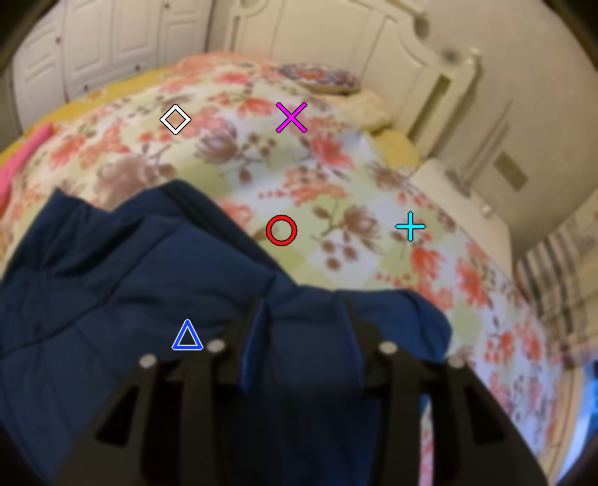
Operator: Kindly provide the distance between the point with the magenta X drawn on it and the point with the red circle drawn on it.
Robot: Approximately 18.6 cm
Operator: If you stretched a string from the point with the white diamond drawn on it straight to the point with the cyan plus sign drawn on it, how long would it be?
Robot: Approximately 33.8 cm
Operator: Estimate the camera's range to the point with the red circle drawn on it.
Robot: Approximately 23.0 cm
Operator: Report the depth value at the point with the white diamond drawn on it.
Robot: Approximately 22.3 cm
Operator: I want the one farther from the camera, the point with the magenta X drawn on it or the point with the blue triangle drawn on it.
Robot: The point with the magenta X drawn on it
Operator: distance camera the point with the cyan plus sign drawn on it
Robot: Approximately 28.8 cm
